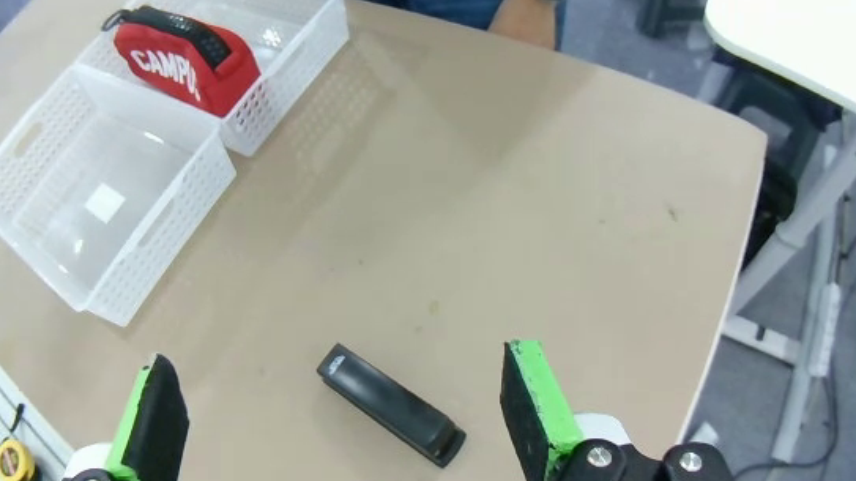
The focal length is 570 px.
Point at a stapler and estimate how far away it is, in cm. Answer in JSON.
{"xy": [393, 406], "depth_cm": 38.9}
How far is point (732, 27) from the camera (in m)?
0.559
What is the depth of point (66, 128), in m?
0.627
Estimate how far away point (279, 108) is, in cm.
57.9
